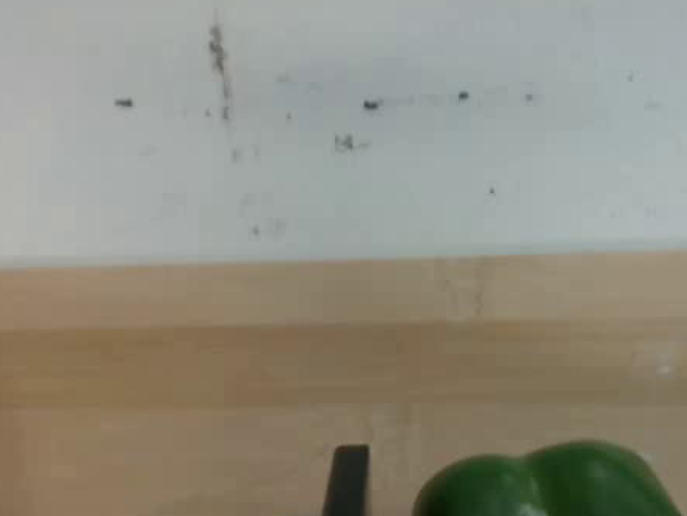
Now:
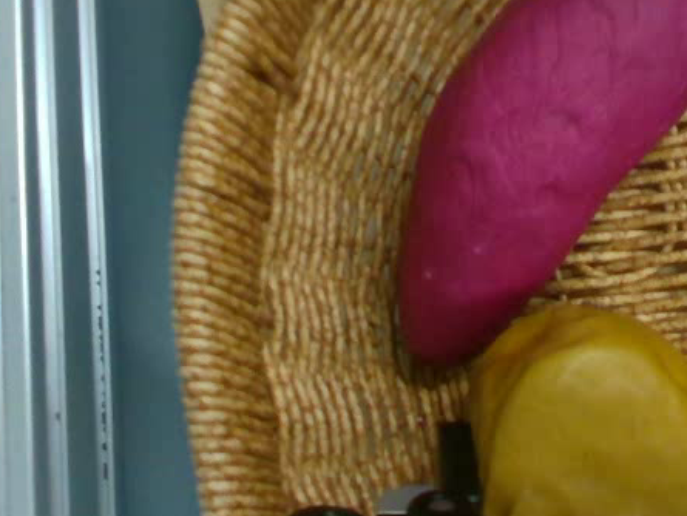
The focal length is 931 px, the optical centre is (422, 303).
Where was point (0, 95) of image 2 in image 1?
out of view
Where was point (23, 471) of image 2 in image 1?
out of view
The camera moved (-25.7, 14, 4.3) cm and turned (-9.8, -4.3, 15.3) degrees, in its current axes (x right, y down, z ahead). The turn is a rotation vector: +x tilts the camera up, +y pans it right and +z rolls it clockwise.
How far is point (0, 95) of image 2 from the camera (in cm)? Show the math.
Match in image 1: out of view, so can't triangulate
Depth ≈ 32.1 cm
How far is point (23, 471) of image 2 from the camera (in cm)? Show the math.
Match in image 1: out of view, so can't triangulate
Depth ≈ 30.2 cm
